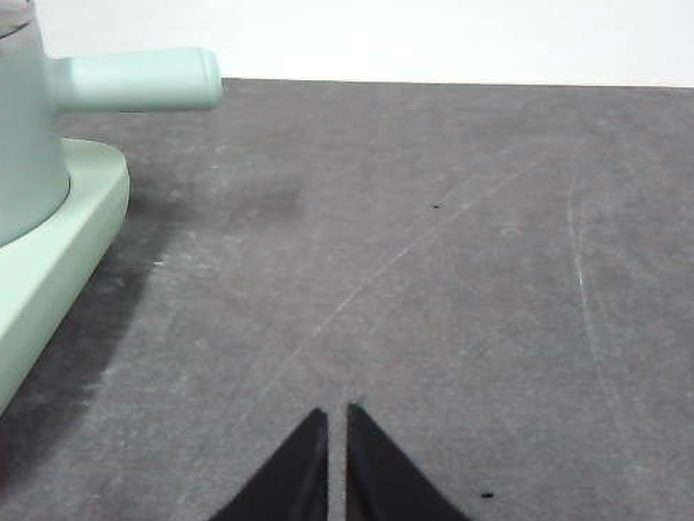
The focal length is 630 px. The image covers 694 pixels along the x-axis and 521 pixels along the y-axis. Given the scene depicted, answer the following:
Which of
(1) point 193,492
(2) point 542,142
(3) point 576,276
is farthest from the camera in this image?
(2) point 542,142

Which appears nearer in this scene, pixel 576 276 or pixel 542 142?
pixel 576 276

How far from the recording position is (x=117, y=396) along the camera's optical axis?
28.6 centimetres

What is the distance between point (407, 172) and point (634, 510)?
31.1 cm

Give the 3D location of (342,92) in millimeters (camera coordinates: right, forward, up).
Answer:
(-5, 667, 176)

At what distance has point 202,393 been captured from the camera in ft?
0.95

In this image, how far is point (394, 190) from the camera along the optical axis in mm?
474

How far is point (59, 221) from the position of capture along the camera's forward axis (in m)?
0.31

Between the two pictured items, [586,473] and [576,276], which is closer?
[586,473]

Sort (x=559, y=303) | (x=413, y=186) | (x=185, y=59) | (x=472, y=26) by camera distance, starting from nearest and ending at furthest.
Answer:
(x=185, y=59)
(x=559, y=303)
(x=413, y=186)
(x=472, y=26)

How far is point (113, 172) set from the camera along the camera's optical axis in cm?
35.5

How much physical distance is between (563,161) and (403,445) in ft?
1.13

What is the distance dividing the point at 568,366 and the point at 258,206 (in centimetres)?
23.4

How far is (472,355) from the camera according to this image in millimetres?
318

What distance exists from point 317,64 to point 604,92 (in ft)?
1.01

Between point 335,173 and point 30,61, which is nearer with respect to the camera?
point 30,61

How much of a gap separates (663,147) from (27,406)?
0.53m

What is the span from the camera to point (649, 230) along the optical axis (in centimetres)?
43.6

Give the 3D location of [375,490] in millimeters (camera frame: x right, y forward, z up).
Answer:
(4, 88, -32)

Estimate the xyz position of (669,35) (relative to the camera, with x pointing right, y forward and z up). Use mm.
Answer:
(332, 672, 232)

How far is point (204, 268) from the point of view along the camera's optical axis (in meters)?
0.38

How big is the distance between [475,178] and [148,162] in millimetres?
256

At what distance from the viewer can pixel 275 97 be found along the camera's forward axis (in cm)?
64.7
